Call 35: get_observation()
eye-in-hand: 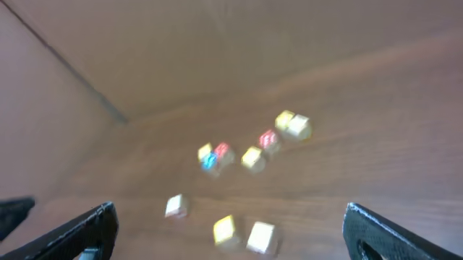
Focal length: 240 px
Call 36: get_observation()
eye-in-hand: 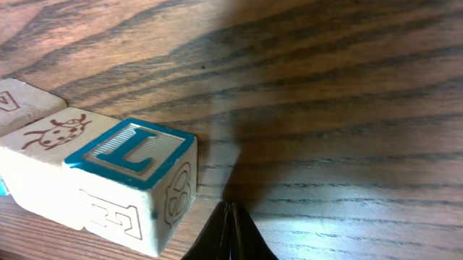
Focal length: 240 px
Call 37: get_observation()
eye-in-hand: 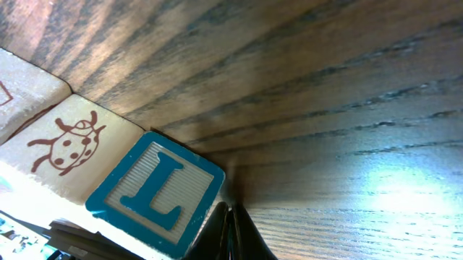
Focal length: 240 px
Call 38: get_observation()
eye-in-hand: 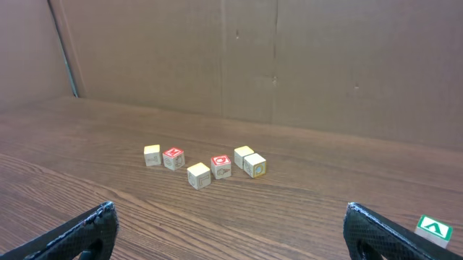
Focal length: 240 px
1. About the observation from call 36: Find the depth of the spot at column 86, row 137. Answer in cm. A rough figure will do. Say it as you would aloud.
Eight centimetres.
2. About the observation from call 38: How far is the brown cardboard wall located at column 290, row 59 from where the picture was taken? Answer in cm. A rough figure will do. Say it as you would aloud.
Fifty-seven centimetres.
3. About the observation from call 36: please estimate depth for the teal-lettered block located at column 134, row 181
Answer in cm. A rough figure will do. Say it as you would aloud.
Six centimetres.
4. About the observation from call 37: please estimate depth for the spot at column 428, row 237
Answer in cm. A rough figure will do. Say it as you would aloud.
Seven centimetres.
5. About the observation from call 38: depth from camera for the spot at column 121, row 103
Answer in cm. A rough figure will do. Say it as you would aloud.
Eighty-seven centimetres.
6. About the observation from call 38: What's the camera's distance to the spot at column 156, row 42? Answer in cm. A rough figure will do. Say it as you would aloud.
Seventy-two centimetres.
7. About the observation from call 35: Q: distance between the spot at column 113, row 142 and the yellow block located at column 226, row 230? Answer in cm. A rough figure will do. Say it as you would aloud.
Seventy-five centimetres.
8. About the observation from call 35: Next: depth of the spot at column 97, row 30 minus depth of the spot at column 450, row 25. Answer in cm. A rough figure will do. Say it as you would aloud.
Twenty-nine centimetres.
